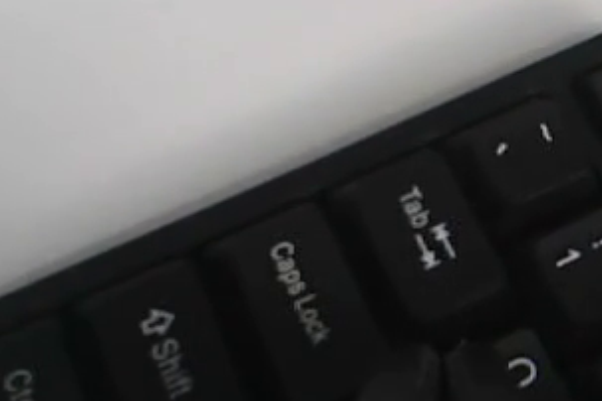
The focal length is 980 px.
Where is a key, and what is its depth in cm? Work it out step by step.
Location: (320, 336)
Edges: (258, 335), (354, 283)
Apparent size = sqrt((354 - 258)^2 + (335 - 283)^2) = 109 px
Physical size: about 1.4 cm
Distance = focal length * physical size / apparent size = 980 * 1.4 / 109 = 12.6 cm
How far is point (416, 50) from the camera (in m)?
0.171
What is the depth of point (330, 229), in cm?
13.7
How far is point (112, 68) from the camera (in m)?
0.167
